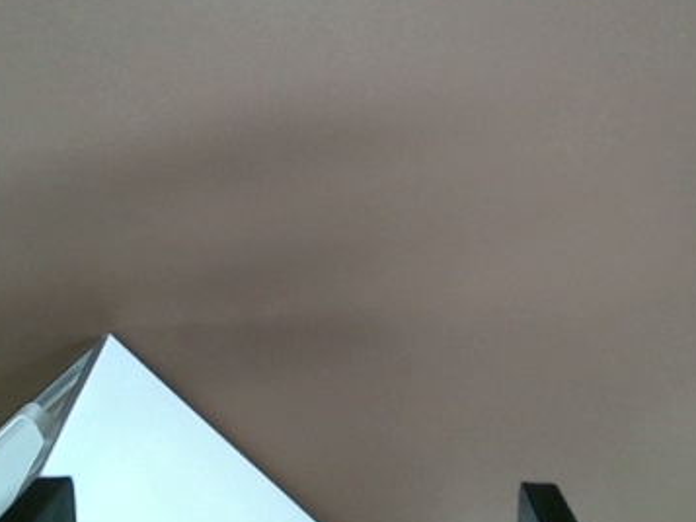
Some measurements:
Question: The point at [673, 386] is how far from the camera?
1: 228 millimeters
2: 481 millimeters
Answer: 2

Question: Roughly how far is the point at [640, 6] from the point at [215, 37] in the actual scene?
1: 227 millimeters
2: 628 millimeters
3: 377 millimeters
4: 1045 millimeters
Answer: 1

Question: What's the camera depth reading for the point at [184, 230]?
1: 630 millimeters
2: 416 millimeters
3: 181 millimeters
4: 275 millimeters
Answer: 2

